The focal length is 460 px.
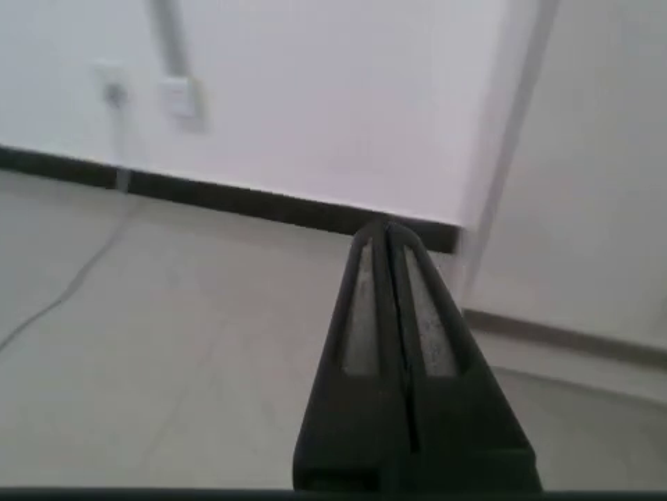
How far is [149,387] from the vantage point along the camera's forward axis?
66.1 centimetres

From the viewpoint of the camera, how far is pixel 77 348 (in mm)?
711

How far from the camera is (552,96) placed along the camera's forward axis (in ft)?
1.280

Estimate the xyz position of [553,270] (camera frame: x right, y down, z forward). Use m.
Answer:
(0.256, 0.023, 0.516)

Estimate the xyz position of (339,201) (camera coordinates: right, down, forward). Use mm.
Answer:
(12, -91, 834)

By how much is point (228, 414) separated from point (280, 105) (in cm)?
48.2

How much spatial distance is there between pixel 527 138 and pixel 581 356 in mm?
410

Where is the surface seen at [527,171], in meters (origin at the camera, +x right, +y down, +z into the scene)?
(0.192, -0.078, 0.442)

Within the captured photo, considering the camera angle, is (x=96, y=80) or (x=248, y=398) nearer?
(x=248, y=398)

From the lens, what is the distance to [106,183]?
3.149ft

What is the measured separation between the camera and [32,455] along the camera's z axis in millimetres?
603

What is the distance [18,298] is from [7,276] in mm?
67

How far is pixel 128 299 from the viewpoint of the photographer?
774 mm

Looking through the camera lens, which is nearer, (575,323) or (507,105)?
(507,105)

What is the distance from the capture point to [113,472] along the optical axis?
58.2 cm

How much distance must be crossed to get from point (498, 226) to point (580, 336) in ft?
0.987

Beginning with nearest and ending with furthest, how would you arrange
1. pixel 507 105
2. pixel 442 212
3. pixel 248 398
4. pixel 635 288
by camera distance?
pixel 507 105, pixel 635 288, pixel 248 398, pixel 442 212

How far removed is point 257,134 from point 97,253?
373mm

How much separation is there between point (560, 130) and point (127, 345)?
662mm

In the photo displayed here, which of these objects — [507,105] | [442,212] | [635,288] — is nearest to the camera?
[507,105]

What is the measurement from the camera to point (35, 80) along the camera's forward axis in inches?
33.59

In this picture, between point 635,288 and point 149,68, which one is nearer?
point 635,288

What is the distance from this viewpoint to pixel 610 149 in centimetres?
40.8
